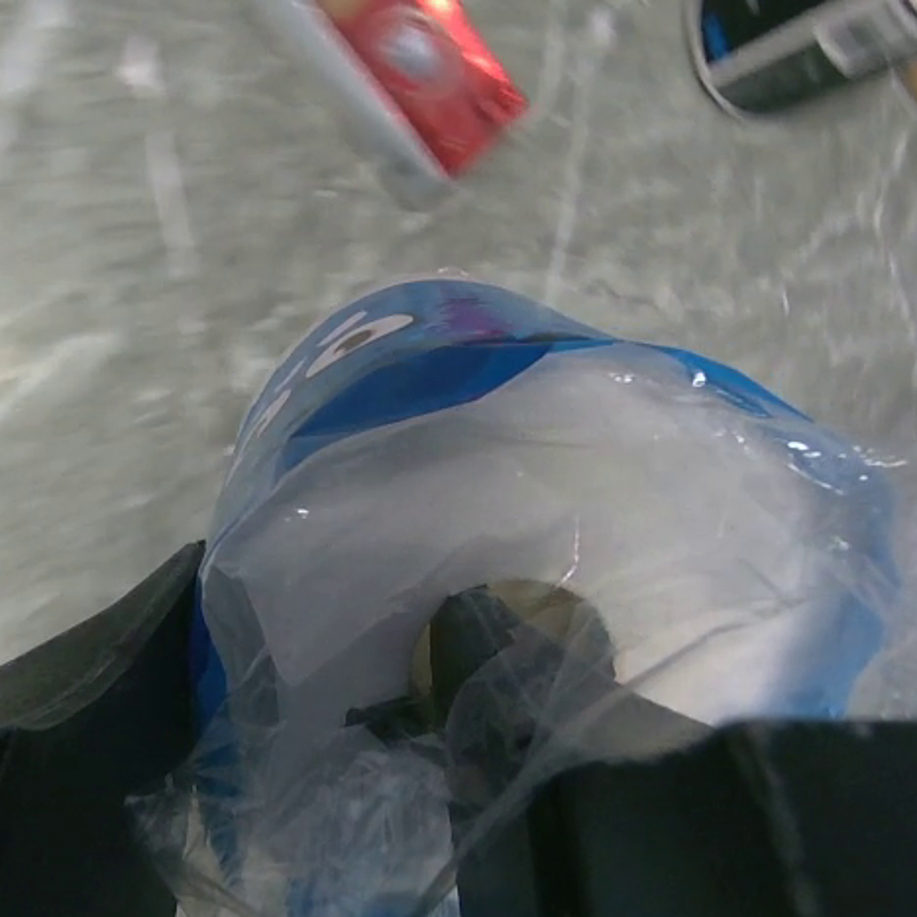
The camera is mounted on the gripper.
* **the red packet lateral displacement from the jaws:** Right 28mm
* **forward gap from fingertips along the approach axis to the red packet:** 254mm
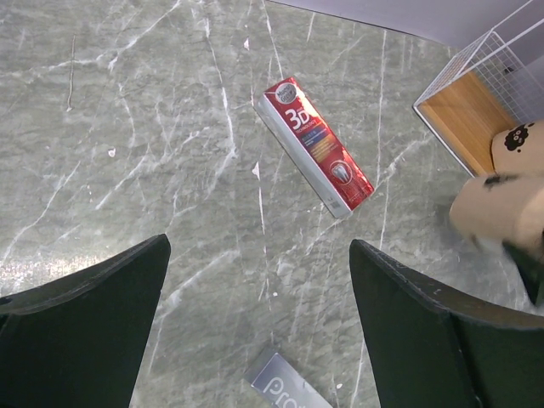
* **the shelved tan roll @ (497,208) lateral displacement from the jaws:** Right 280mm
* **forward gap from fingertips along the approach axis to the shelved tan roll @ (497,208):** 176mm
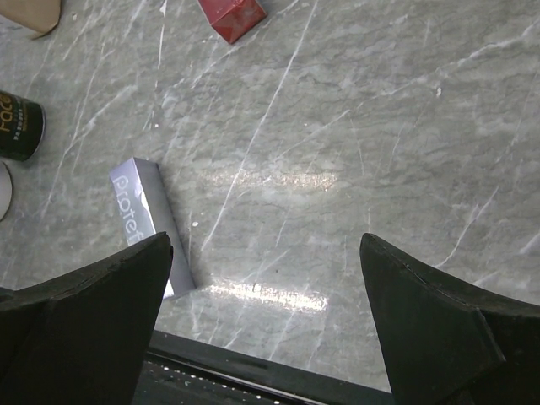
* **the grey bar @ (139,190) lateral displacement from the jaws:** Left 153mm
* **forward gap from fingertips along the approach axis to the grey bar:** 170mm
